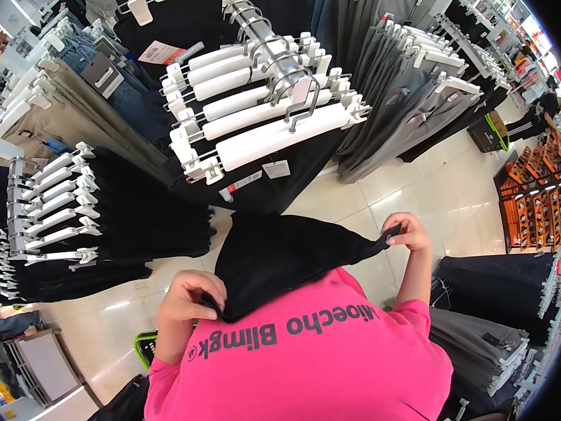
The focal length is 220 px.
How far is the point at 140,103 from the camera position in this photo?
512 millimetres

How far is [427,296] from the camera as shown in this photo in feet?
1.16

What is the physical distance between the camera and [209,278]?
25.4cm

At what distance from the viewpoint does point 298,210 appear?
1394mm

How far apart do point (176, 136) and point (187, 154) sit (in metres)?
0.03

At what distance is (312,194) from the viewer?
140.6cm

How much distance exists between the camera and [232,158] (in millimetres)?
264

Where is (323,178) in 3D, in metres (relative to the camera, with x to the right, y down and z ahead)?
(0.298, -0.218, 1.452)

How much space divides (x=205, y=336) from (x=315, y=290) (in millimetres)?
156

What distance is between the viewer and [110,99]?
15.60 inches

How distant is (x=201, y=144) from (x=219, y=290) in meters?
0.20

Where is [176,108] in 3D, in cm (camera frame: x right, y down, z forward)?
(-15.0, -15.1, 26.7)

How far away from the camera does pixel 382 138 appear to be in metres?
0.71

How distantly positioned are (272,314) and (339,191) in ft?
4.21

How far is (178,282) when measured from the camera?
0.26 meters

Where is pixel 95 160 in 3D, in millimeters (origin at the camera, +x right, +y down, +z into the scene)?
(-377, -103, 313)
